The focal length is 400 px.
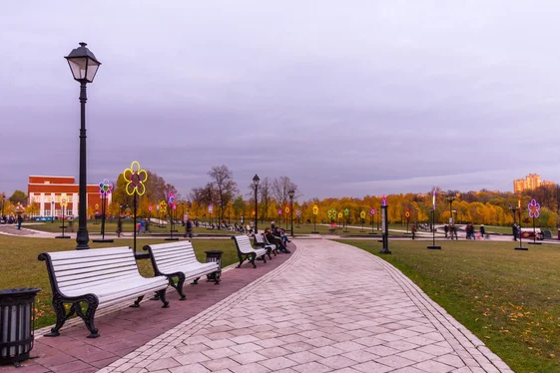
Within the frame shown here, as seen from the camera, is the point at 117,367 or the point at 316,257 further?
the point at 316,257

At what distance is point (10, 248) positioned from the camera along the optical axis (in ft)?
61.2

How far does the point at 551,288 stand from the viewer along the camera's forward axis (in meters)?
9.07

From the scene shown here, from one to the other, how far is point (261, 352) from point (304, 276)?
6.12 metres

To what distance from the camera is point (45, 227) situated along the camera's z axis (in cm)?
4367

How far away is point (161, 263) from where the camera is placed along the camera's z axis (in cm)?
738

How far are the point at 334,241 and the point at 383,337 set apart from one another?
22.4 meters

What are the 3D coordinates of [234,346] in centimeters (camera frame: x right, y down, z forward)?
(-52, 182, 456)

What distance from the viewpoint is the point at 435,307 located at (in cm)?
668

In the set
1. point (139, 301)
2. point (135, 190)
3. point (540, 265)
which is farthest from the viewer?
point (540, 265)

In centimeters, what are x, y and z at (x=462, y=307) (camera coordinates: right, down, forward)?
(309, 205, 678)

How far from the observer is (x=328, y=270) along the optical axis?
1166cm

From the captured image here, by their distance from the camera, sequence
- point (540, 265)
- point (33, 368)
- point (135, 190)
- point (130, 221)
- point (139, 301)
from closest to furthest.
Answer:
point (33, 368)
point (139, 301)
point (135, 190)
point (540, 265)
point (130, 221)

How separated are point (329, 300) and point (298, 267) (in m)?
5.18

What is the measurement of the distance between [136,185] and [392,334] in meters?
9.11

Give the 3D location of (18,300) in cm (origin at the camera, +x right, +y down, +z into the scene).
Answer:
(-260, 114, 402)

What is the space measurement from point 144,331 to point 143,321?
564 mm

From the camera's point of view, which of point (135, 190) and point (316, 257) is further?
point (316, 257)

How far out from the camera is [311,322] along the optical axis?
223 inches

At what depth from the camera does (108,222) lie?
210ft

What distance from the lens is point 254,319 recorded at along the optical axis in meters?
5.82

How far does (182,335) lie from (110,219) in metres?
79.9

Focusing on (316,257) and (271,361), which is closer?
(271,361)
